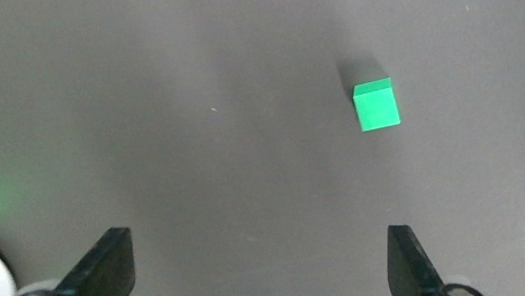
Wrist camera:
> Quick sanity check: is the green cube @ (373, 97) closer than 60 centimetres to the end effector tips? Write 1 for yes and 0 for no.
1
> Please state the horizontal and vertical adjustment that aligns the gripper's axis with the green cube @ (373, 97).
right: 8.6 centimetres and up: 3.6 centimetres
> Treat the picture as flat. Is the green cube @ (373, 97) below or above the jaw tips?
above
